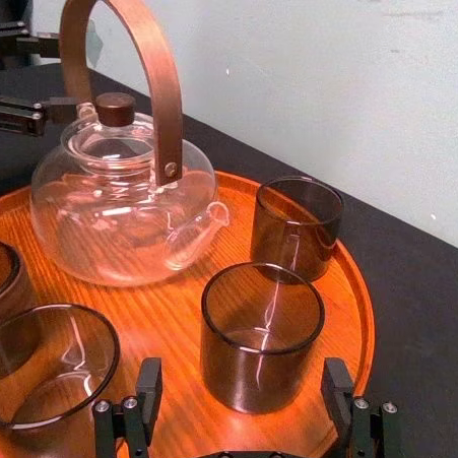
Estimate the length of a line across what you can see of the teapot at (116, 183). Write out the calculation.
Physical size: about 18.4 cm
Edge pixels: (60, 29), (153, 281)
Size in pixels = sqrt((153 - 60)^2 + (281 - 29)^2) = 269 px
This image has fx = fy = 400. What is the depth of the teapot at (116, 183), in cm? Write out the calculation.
Distance from the camera = focal length * physical size / size in pixels = 400 * 18.4 / 269 = 27.4 cm
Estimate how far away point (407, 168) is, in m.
0.387
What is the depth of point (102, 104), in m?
0.263
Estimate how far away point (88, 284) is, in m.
0.299
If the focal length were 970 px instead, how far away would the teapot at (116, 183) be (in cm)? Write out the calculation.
Distance from the camera = focal length * physical size / size in pixels = 970 * 18.4 / 269 = 66.3 cm
